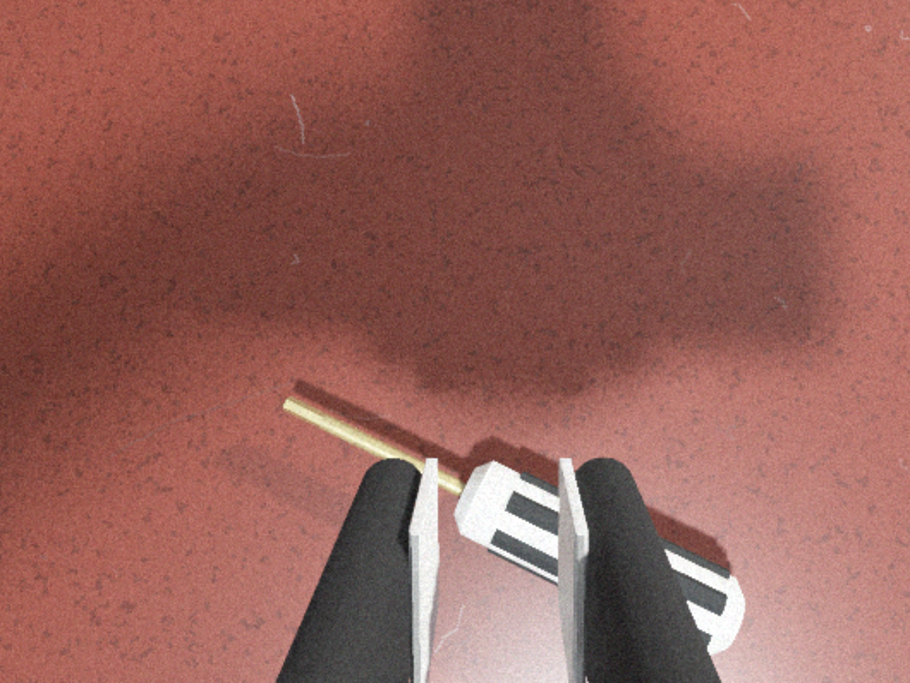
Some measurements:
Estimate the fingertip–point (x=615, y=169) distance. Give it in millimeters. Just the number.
109
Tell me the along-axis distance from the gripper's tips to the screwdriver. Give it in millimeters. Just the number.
48
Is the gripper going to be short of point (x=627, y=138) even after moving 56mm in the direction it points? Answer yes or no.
yes
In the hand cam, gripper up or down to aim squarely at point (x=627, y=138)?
up
